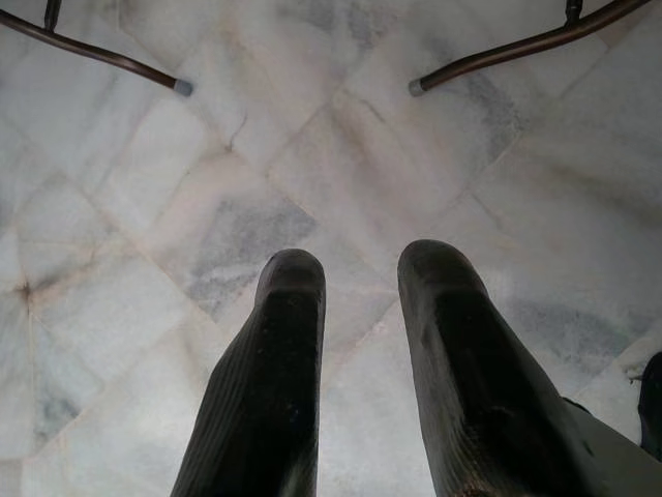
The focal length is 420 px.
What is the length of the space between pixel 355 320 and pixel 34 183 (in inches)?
27.63

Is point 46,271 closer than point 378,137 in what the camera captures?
No

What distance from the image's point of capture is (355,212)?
69.2 centimetres

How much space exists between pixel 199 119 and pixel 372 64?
1.072 ft

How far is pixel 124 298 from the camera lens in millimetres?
767

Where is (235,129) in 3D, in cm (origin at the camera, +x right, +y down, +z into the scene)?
(-17.5, -21.1, 75.2)

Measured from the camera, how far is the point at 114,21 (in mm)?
846

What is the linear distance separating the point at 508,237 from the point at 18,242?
91.3cm

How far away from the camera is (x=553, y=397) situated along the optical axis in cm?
6.2

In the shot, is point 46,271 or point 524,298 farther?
point 46,271

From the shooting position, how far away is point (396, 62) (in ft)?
2.313

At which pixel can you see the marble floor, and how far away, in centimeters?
(342, 155), 70.6 centimeters

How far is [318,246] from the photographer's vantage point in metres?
0.699

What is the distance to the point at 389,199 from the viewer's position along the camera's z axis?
0.683 metres

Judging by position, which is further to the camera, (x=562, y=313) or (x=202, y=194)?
(x=202, y=194)

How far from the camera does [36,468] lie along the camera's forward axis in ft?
2.538

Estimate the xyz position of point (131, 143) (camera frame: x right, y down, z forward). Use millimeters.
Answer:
(-384, -200, 802)

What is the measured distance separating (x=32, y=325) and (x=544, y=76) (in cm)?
100.7
